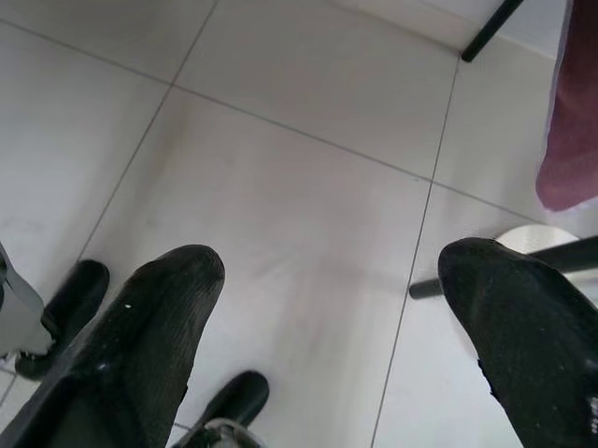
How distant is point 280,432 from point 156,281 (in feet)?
2.049

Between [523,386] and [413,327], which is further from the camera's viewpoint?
[413,327]

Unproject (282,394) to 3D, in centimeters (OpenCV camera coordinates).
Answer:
(-2.9, 30.0, 61.3)

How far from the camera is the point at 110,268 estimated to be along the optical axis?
63.0cm

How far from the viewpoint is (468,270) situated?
8.8 cm

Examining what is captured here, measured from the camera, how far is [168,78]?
0.784 m

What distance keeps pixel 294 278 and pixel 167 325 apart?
1.999ft

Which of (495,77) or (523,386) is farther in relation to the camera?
(495,77)

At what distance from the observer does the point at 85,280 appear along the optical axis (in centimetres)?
59.6

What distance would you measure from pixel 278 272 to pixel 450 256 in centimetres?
58.7

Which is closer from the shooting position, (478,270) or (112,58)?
(478,270)

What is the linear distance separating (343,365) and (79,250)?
0.489m

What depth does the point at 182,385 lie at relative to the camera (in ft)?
0.263

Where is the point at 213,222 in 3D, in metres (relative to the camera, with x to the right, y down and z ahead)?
(-0.157, 0.018, 0.680)

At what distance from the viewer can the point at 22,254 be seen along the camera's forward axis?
2.016 ft

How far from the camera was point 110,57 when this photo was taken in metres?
0.805

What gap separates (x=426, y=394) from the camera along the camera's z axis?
2.128 ft
